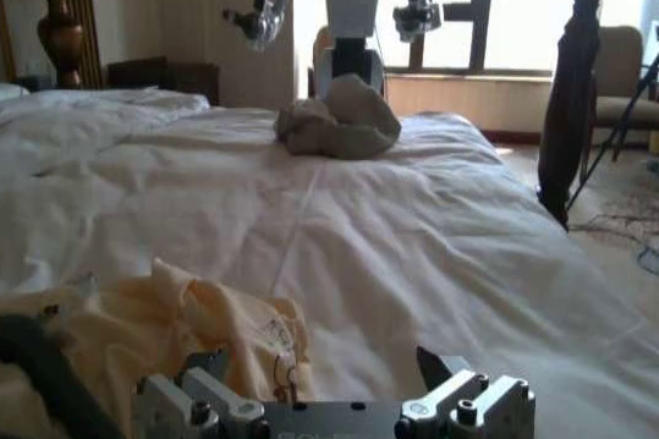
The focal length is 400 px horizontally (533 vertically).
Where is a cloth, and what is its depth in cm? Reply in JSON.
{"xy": [350, 126], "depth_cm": 98.2}
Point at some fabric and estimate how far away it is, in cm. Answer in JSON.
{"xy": [405, 248], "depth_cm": 55.8}
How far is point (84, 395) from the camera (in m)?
0.312
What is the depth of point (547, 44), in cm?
404.7
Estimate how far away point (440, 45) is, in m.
4.337
